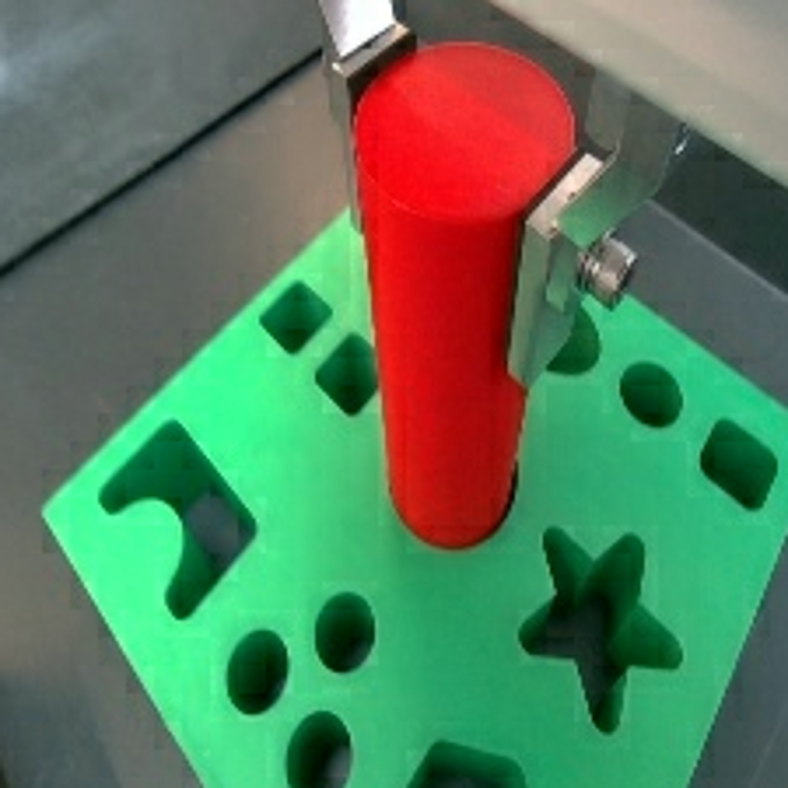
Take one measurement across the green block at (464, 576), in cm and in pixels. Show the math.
Physical size ≈ 24.7 cm
Endpoints: (112, 438), (725, 679)
Size in pixels = √((725 − 112)² + (679 − 438)²) = 659 px
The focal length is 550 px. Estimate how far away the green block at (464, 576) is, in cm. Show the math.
Depth = focal length × physical size / size in pixels = 550 × 24.7 / 659 = 20.6 cm
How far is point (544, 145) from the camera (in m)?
0.118
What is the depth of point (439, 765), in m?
0.199
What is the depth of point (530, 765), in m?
0.174
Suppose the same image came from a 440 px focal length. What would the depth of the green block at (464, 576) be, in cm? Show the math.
Depth = focal length × physical size / size in pixels = 440 × 24.7 / 659 = 16.5 cm
